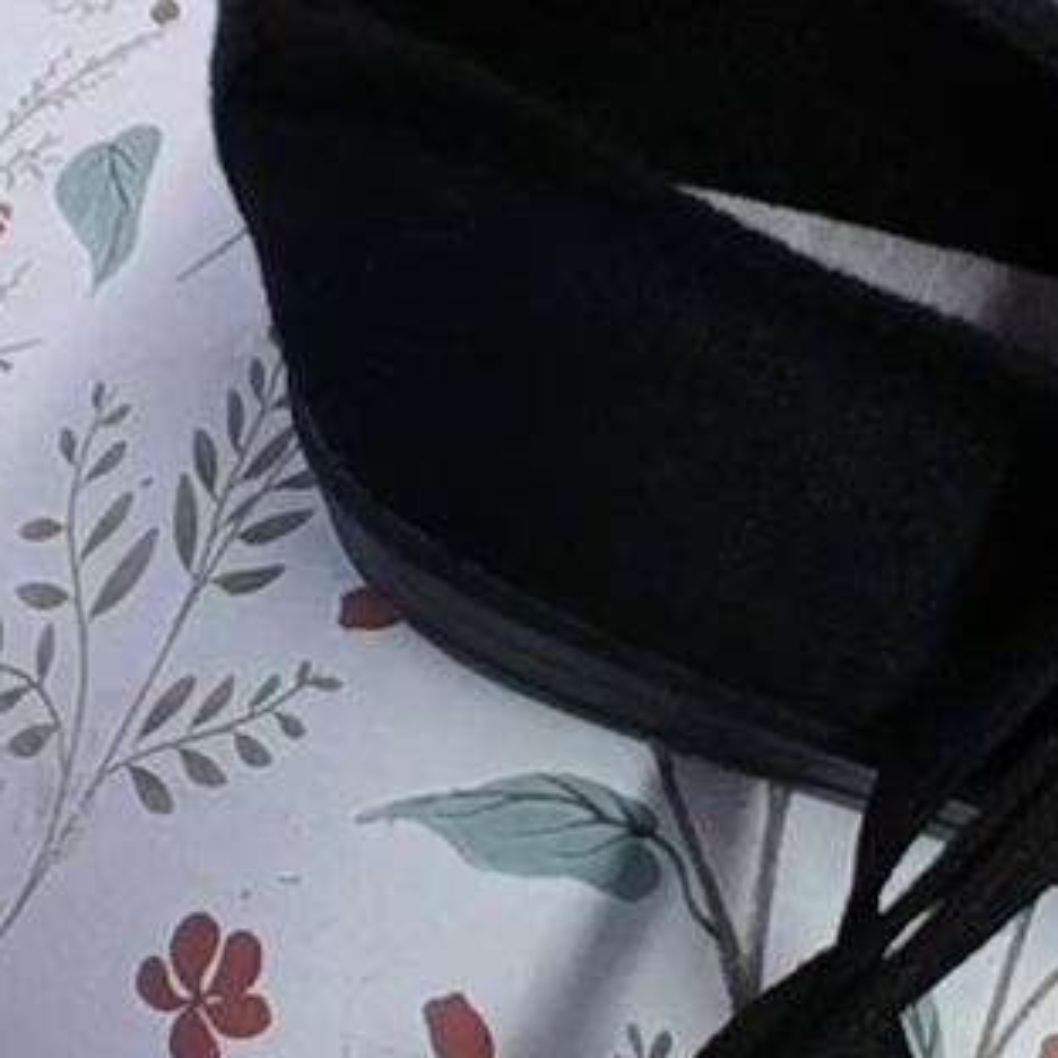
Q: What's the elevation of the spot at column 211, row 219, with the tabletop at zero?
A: Its height is 0 mm.
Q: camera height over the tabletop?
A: It's 118 mm up.
